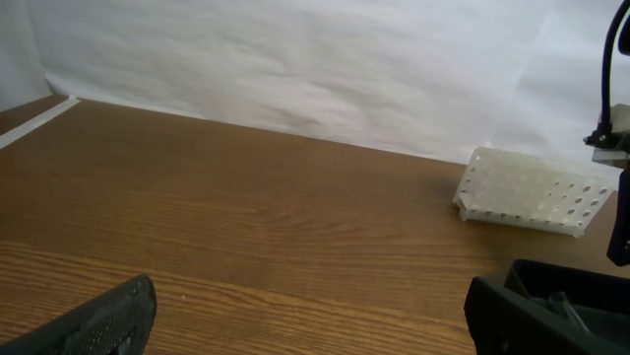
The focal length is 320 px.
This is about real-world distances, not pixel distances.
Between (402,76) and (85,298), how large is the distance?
1.786ft

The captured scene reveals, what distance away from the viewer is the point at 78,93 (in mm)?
652

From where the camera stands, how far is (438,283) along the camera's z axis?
1.140ft

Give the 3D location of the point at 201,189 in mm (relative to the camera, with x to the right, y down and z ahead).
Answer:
(-147, 16, 437)

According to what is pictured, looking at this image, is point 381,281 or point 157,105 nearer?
point 381,281

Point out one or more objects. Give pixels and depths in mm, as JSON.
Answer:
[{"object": "white backdrop", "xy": [296, 59], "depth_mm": 571}, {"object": "white rack", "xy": [532, 192], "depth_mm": 442}]

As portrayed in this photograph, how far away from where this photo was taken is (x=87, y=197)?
39.0cm

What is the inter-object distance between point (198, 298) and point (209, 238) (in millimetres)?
81

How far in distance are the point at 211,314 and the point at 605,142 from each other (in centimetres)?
40.8

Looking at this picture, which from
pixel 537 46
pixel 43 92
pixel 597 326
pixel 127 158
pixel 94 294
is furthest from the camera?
pixel 43 92

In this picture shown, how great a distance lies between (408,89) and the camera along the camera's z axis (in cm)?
57.6

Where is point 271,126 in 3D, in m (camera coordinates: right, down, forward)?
(-0.074, -0.103, 0.640)

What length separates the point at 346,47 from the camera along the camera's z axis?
1.811 ft

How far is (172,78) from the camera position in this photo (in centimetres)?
61.5

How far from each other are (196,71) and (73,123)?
0.757ft

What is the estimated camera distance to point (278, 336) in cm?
26.9

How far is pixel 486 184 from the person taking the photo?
0.443 metres

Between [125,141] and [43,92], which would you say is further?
[43,92]
